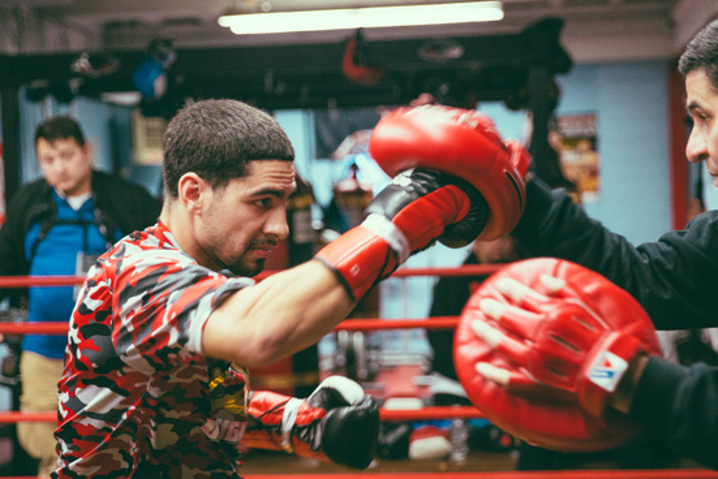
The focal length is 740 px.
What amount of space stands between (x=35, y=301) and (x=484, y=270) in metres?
1.96

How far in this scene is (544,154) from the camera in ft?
12.8

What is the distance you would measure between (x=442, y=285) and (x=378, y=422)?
2.28 m

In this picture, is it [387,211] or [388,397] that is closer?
[387,211]

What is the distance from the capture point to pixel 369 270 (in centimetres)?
102

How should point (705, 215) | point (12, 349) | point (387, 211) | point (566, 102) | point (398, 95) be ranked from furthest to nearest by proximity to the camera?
point (566, 102) → point (398, 95) → point (12, 349) → point (705, 215) → point (387, 211)

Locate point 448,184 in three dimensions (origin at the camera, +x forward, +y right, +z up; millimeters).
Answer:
(1236, 149, 92)

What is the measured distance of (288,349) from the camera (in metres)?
0.96

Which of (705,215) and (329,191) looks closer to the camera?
(705,215)

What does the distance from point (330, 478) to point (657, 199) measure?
8.12 metres

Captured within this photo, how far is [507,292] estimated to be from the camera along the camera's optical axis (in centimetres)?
103

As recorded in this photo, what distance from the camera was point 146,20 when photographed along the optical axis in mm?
8630

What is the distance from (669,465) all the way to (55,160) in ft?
11.3

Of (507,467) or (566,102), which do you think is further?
(566,102)

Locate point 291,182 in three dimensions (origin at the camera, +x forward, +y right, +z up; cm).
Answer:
(124, -11, 10)

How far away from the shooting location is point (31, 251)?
3.23 meters

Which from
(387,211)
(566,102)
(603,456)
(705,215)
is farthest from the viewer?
(566,102)

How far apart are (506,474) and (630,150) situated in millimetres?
7871

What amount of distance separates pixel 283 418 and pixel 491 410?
0.49 metres

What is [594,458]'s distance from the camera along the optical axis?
408 cm

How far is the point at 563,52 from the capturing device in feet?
13.6

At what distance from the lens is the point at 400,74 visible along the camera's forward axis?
16.7 ft

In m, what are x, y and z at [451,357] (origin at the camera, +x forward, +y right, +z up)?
(3.32, 0.41, -0.53)
